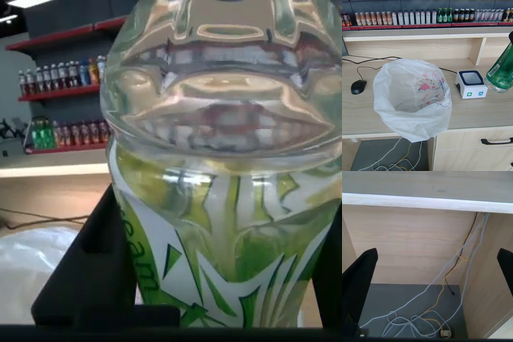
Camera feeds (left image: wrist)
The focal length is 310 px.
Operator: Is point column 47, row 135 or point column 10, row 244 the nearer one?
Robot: point column 10, row 244
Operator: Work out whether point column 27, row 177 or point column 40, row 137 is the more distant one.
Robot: point column 40, row 137
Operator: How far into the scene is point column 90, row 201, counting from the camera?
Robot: 770 millimetres
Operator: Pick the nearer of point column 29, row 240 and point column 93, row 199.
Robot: point column 29, row 240
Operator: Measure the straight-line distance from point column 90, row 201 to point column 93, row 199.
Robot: 12 millimetres
